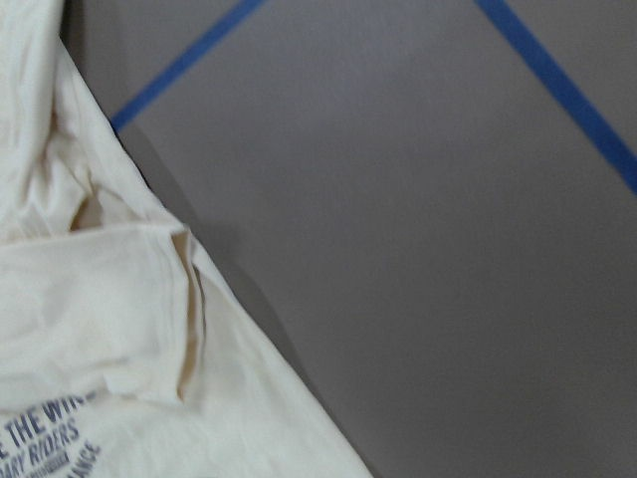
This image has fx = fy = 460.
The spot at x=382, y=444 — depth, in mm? Around 224 millimetres
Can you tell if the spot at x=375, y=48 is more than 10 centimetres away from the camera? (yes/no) Yes
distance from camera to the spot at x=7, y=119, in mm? Around 289 millimetres
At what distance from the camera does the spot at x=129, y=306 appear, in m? Around 0.258 metres
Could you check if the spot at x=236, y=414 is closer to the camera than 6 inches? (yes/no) No
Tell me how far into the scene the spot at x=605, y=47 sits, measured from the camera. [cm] Around 19.8 centimetres
